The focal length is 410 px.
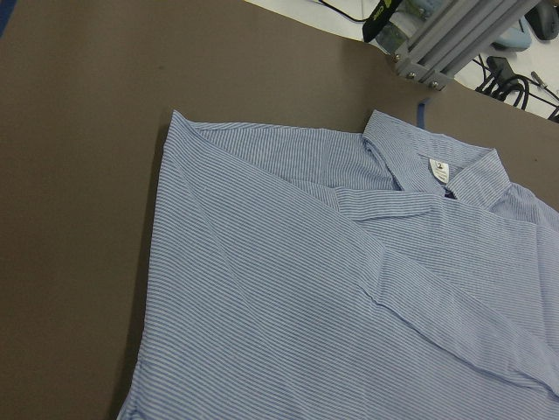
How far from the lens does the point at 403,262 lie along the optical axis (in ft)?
1.202

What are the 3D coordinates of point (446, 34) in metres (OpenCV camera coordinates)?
(0.171, -0.182, 0.415)

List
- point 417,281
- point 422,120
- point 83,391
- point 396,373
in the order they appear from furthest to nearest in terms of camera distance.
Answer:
point 422,120 > point 417,281 > point 396,373 > point 83,391

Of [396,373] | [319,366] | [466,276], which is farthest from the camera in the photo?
[466,276]

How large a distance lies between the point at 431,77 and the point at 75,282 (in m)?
0.417

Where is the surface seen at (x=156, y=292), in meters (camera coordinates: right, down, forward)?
(-0.083, 0.054, 0.273)

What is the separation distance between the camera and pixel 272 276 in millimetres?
313

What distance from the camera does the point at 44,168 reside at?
27.8 cm

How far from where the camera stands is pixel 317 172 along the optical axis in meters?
0.369

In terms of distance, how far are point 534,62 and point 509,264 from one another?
62.8cm

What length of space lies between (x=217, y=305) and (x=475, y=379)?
23.3 centimetres

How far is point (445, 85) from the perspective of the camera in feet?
1.579

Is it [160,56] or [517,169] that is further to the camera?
[517,169]

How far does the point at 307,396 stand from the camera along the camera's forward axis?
0.942 ft

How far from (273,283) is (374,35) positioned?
1.074 feet

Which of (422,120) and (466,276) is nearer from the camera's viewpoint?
(466,276)

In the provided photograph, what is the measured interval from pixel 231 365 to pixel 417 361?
6.20 inches

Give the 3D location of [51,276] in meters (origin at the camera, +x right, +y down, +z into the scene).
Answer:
(-0.144, 0.041, 0.255)

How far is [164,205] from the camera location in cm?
29.8

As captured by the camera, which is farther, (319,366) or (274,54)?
(274,54)

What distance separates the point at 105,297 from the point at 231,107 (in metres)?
0.193

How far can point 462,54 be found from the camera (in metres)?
0.435

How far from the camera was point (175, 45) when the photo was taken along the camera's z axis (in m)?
0.363
